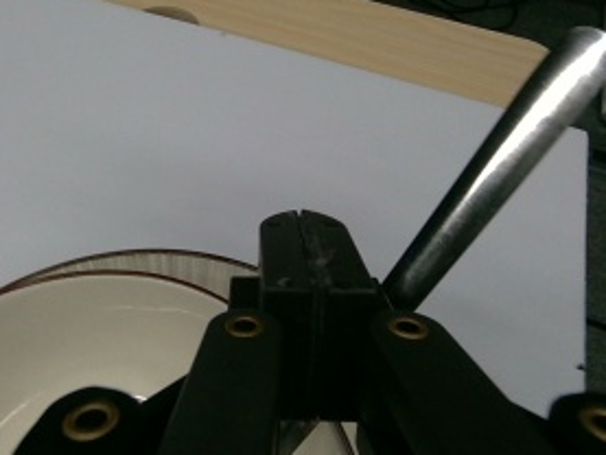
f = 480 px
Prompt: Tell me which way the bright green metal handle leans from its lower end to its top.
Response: The metal handle is silver, not green, and it leans to the right.

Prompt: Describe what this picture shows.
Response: A black gripper with closed jaws is in front of a shiny metal handle and cream dishware with a brown rim, over a white surface with a light wooden surface beyond it.

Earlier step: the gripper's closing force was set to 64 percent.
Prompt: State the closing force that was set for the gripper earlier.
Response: 64 percent

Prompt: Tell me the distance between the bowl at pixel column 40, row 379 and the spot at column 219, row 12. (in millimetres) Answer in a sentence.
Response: The 3D distance between the bowl at pixel column 40, row 379 and the spot at column 219, row 12 comes to 272 millimeters.

